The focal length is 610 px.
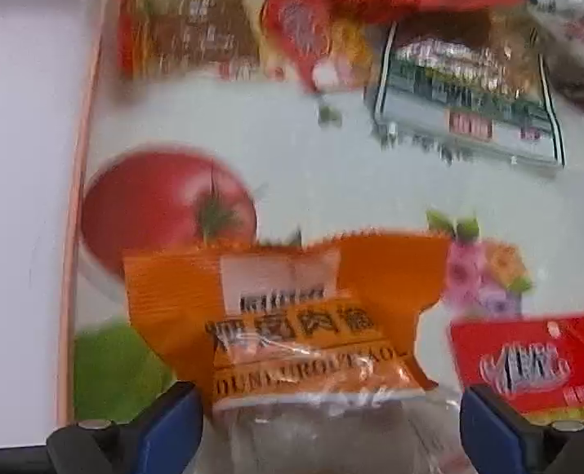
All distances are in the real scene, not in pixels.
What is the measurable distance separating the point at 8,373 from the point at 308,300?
0.344 feet

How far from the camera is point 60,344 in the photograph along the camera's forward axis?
174 millimetres

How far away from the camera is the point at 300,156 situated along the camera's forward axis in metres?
0.266

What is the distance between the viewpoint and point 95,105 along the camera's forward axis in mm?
259

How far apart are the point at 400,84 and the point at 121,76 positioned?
139 millimetres

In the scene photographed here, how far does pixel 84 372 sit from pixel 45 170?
0.290 ft

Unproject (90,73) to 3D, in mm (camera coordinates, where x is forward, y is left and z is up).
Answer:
(222, 78, 63)

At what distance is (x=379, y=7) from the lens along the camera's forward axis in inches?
12.66

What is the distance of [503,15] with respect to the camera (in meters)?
0.350

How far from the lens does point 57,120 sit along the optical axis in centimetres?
24.7

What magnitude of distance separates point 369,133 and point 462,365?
11.9cm

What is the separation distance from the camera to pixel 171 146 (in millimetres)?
255

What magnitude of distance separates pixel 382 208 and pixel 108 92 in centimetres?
13.4

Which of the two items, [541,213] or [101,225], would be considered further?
[541,213]

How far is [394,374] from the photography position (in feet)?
0.489

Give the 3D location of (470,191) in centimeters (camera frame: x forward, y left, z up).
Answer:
(27.4, -8.2, 2.1)

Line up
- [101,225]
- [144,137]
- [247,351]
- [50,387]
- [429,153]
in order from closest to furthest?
[247,351], [50,387], [101,225], [144,137], [429,153]

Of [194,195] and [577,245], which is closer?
[194,195]

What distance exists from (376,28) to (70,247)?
0.711ft

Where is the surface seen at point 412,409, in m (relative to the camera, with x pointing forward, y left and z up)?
(0.146, -0.030, -0.043)

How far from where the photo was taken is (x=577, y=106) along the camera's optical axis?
333 mm

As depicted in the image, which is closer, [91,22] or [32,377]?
[32,377]

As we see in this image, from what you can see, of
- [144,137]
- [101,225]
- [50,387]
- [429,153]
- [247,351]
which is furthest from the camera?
[429,153]
